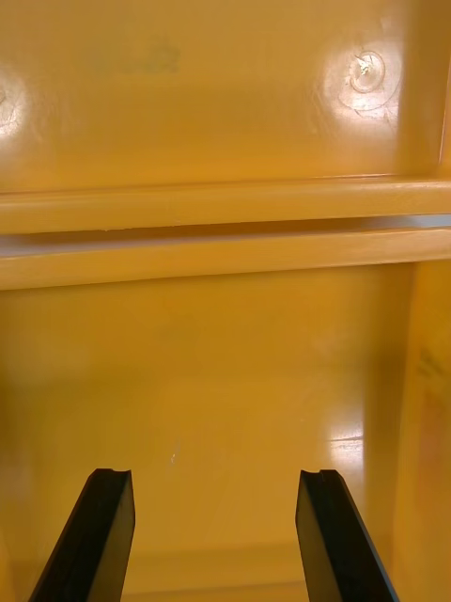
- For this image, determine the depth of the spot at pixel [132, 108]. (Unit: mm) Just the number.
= 206
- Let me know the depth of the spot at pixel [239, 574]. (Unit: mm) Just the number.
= 298
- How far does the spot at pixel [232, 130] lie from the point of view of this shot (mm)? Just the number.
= 211
